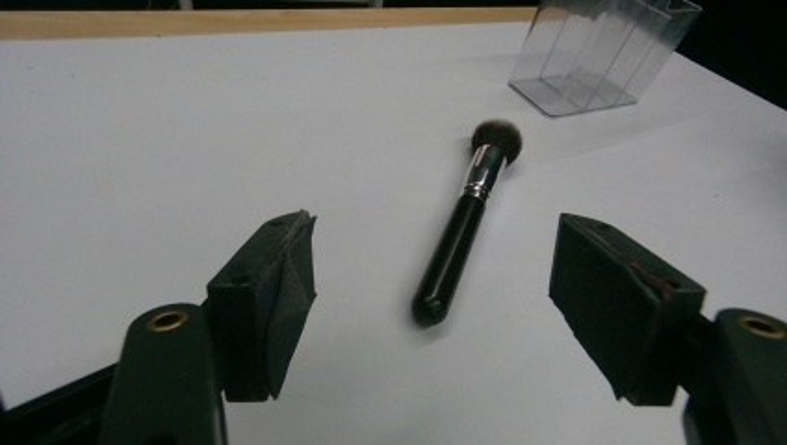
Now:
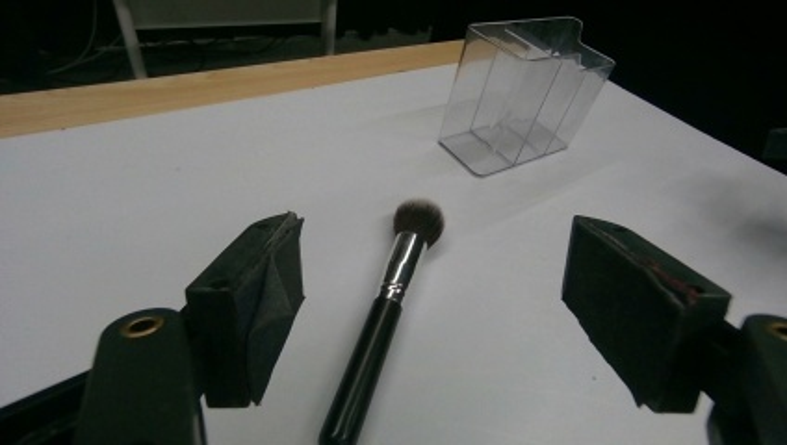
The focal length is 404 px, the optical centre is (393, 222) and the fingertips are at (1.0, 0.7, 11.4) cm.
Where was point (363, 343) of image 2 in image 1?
[451, 232]
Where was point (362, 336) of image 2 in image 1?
[451, 224]
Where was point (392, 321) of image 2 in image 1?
[477, 216]
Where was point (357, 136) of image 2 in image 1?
[429, 71]
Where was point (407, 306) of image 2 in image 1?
[488, 210]
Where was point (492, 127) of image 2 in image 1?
[563, 77]
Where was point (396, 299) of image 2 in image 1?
[481, 198]
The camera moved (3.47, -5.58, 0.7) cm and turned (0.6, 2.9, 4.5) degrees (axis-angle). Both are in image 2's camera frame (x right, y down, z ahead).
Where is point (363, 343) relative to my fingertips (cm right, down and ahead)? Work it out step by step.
Same point in image 1: (451, 232)
Lens distortion: small
Without the rotation = (451, 232) rotated by (-0.6, -2.9, -4.5) degrees = (431, 232)
Shift in y = 232 − 343 = -111 px
Pixels from centre = 232 − 222 = 10 px
Depth = (focal length × move down − pixels from centre × move ahead) / shift = (404 × (-5.58) − 10 × 0.7) / (-111) = (-2254.32 − 7) / (-111) = -2261.32 / (-111) = 20.4 cm
Right of the camera = (x − centre x) × depth / focal length = (363 − 393) × 20.4 / 404 = -1.5 cm
Down from the camera = (y − centre y) × depth / focal length = (343 − 222) × 20.4 / 404 = 6.1 cm
Offset = (right, down, depth) − fingertips = (-1.5, 6.1, 20.4) − (1.0, 0.7, 11.4) = (-2.5, 5.4, 9.0) cm
Would closing now pinch that exact spot? no
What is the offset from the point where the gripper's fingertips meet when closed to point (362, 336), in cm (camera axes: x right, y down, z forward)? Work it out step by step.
Same point in image 1: (451, 224)
Lens distortion: small
Without the rotation = (451, 224) rotated by (-0.6, -2.9, -4.5) degrees = (430, 224)
Shift in y = 224 − 336 = -112 px
Pixels from centre = 224 − 222 = 2 px
Depth = (focal length × move down − pixels from centre × move ahead) / shift = (404 × (-5.58) − 2 × 0.7) / (-112) = (-2254.32 − 1.4) / (-112) = -2255.72 / (-112) = 20.1 cm
Right of the camera = (x − centre x) × depth / focal length = (362 − 393) × 20.1 / 404 = -1.5 cm
Down from the camera = (y − centre y) × depth / focal length = (336 − 222) × 20.1 / 404 = 5.7 cm
Offset = (right, down, depth) − fingertips = (-1.5, 5.7, 20.1) − (1.0, 0.7, 11.4) = (-2.5, 5.0, 8.7) cm
Would closing now pinch that exact spot? no
